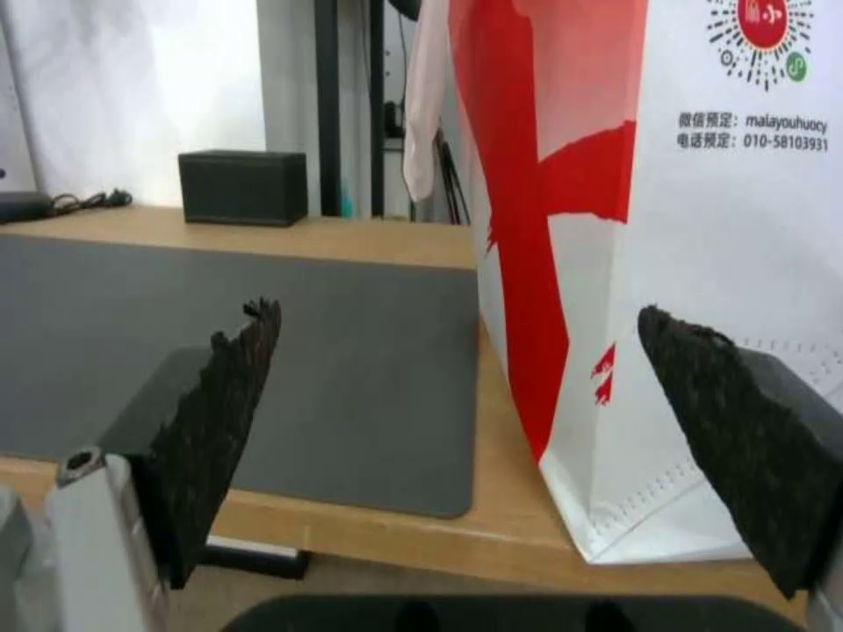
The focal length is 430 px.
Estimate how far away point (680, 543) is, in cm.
23.6
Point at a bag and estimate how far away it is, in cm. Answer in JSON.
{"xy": [654, 146], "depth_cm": 18.5}
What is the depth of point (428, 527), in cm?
26.1
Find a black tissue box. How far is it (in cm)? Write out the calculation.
Pixel: (229, 187)
Opposite edges: (181, 185), (306, 190)
Apparent size = sqrt((306 - 181)**2 + (190 - 185)**2) = 125 px
Real size ~ 22.8 cm
Depth = focal length * real size / apparent size = 430 * 22.8 / 125 = 78.4 cm
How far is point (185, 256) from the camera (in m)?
0.618
